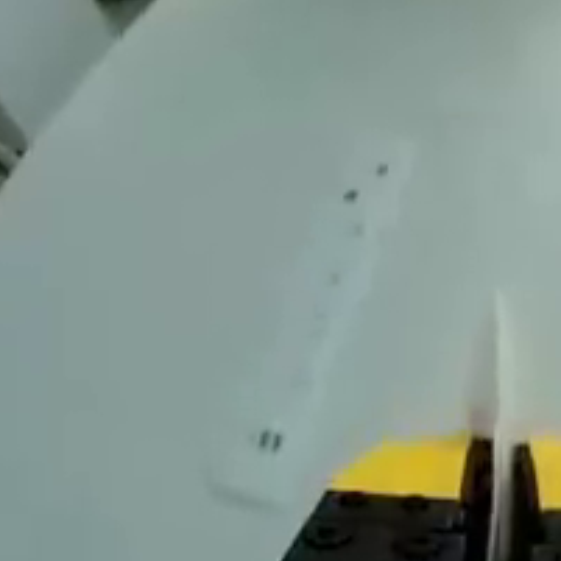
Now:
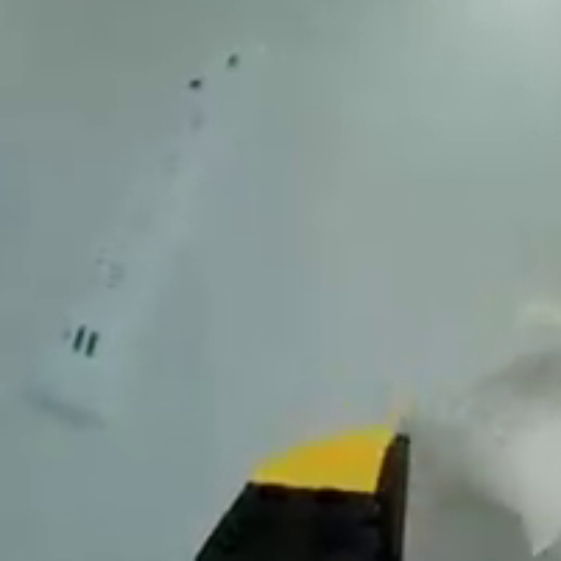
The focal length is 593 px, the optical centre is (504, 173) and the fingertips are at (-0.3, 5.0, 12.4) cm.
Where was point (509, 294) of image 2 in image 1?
out of view
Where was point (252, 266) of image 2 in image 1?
[418, 363]
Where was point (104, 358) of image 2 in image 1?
[286, 454]
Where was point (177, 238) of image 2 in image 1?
[345, 338]
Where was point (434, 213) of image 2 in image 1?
out of view
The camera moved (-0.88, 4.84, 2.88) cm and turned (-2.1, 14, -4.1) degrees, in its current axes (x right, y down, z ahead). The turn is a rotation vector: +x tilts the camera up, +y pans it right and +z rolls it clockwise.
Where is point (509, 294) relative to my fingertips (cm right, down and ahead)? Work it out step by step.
Match in image 1: out of view, so can't triangulate
Depth by eye ≈ 29.7 cm
Right of the camera = (x - centre x) · depth / focal length = (509 - 504) · 29.7 / 593 = 0.3 cm
Down from the camera = (y - centre y) · depth / focal length = (294 - 173) · 29.7 / 593 = 6.1 cm
Offset = (right, down, depth) - fingertips = (0.3, 6.1, 29.7) - (-0.3, 5.0, 12.4) = (0.6, 1.1, 17.3) cm
Would closing now pinch that exact spot? no
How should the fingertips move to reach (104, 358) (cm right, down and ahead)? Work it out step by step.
Match in image 1: (286, 454)
Lens distortion: large, but it mostly cancels out here
Without the rotation = (286, 454) rotated by (2.1, -14, 4.1) degrees = (85, 441)
Shift in y = 441 - 358 = 83 px
Pixels from centre = 441 - 173 = 268 px
Depth = (focal length · move down - pixels from centre · move ahead) / shift = (593 · 4.84 - 268 · 2.88) / 83 = (2870.12 - 771.84) / 83 = 2098.28 / 83 = 25.3 cm
Right of the camera ≈ -21.4 cm
Down from the camera ≈ 9.9 cm
Offset = (right, down, depth) - fingertips = (-21.4, 9.9, 25.3) - (-0.3, 5.0, 12.4) = (-21.1, 4.9, 12.9) cm
Would closing now pinch that exact spot? no
